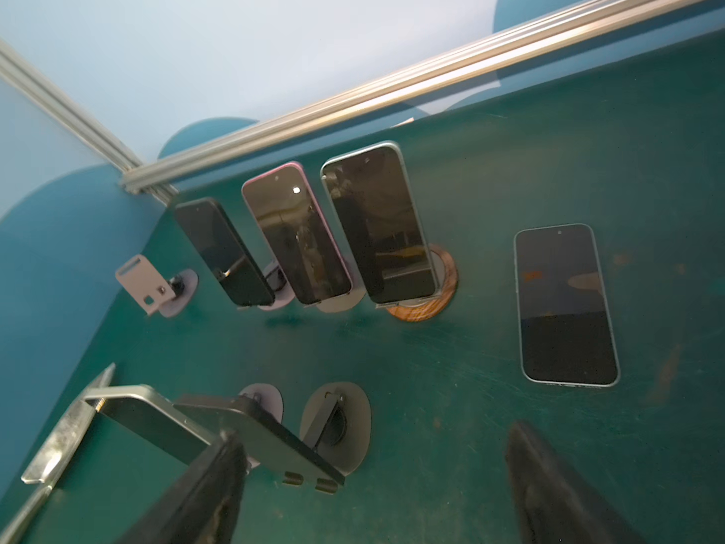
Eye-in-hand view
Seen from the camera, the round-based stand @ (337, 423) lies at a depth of 34.9cm.
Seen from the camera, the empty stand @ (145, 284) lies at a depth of 53.4cm.
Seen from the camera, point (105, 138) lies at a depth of 70.6cm.
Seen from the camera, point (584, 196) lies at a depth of 35.2cm.
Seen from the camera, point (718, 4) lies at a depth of 36.0cm.
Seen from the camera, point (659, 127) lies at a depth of 35.0cm.
